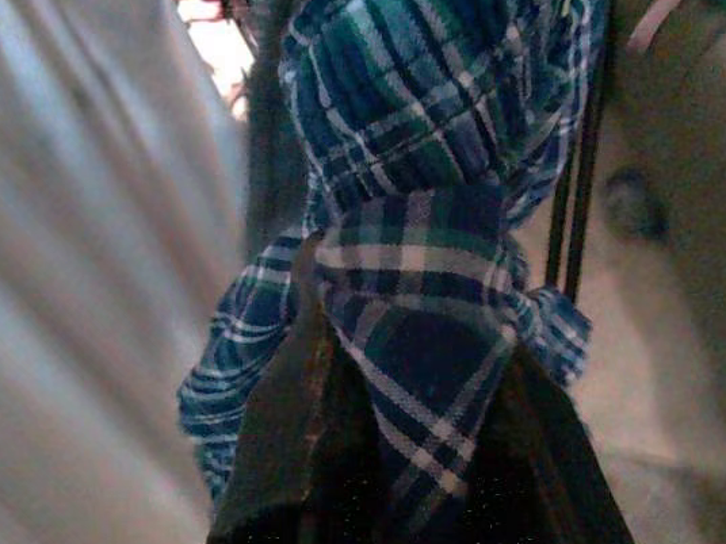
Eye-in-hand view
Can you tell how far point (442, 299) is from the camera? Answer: Approximately 6.2cm.
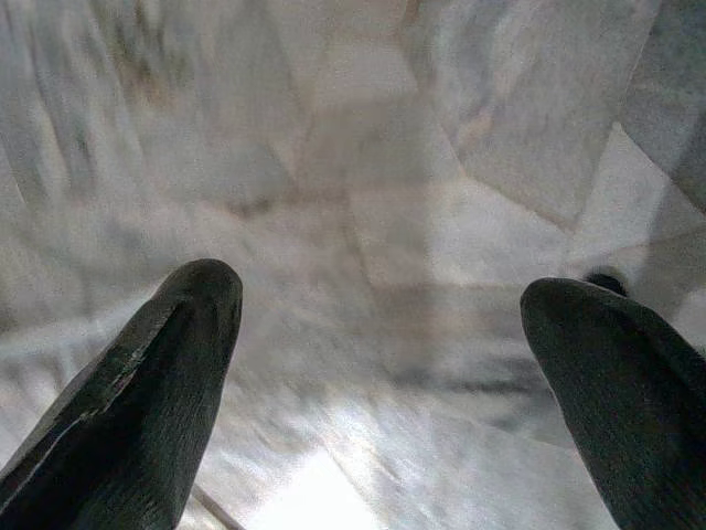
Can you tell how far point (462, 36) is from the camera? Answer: Approximately 57.2cm.
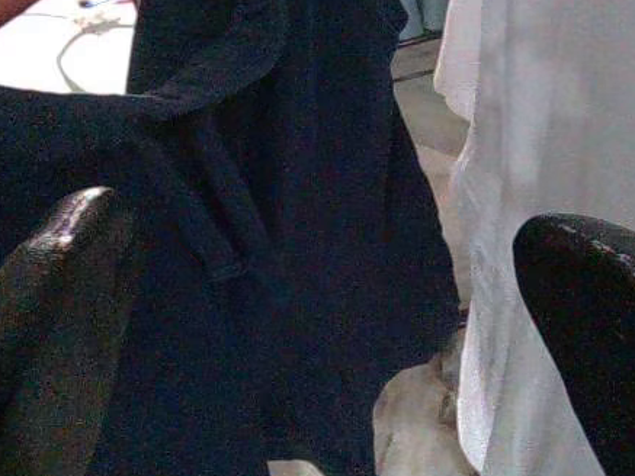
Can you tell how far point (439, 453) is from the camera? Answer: Approximately 74.4cm.
